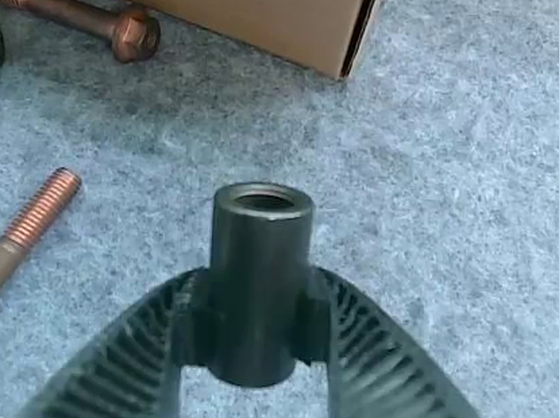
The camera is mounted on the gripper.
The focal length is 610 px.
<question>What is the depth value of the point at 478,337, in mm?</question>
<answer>195 millimetres or so.</answer>
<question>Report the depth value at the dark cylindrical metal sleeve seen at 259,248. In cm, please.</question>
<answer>That's 11.0 centimetres.</answer>
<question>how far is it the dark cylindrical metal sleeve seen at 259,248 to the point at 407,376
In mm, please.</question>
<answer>Roughly 34 millimetres.</answer>
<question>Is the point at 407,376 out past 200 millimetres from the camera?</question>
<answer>No</answer>
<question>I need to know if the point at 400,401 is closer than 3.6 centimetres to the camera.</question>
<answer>No</answer>
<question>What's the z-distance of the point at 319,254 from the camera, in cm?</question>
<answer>Its depth is about 20.3 centimetres.</answer>
